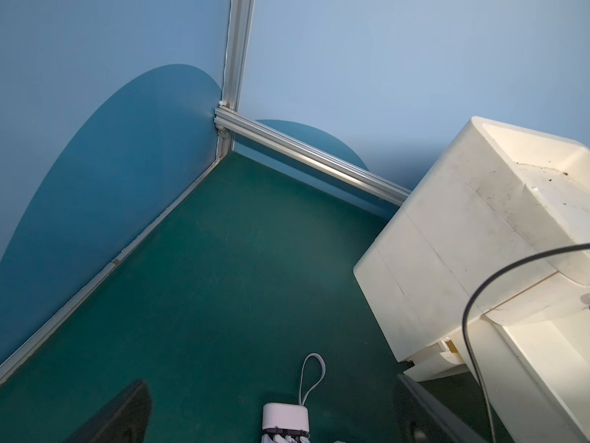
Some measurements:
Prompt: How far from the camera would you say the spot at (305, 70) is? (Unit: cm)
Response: 53.0

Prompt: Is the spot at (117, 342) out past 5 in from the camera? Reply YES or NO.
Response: YES

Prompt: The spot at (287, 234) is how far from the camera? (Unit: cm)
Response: 47.0

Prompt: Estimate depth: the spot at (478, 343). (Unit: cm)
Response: 29.5

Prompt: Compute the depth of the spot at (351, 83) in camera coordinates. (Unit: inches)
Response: 20.9

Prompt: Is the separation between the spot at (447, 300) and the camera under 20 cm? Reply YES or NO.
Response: NO

